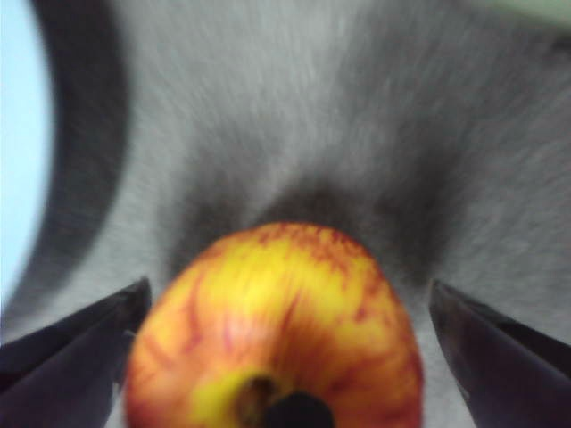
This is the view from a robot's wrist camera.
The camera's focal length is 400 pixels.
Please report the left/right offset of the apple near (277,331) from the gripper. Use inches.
Left 0.1 inches.
